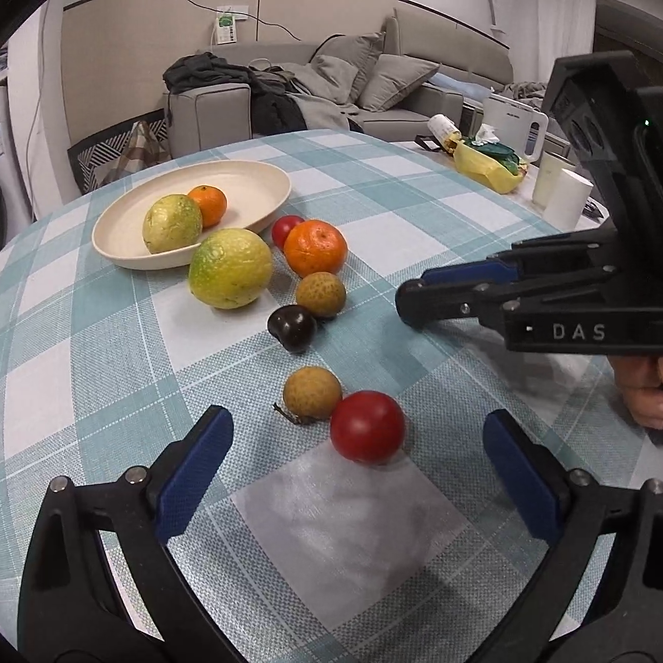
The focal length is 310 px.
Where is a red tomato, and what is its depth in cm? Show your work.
Position in the image: (368, 426)
Edge pixels: (330, 427), (405, 427)
Span in pixels = 405 - 330 = 75 px
True span ~ 3.0 cm
Depth = focal length * true span / span in pixels = 310 * 3.0 / 75 = 12.4 cm
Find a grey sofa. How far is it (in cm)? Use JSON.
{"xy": [390, 127], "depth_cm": 117.9}
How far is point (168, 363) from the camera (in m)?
0.155
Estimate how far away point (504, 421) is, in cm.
9.8
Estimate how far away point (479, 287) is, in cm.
13.8
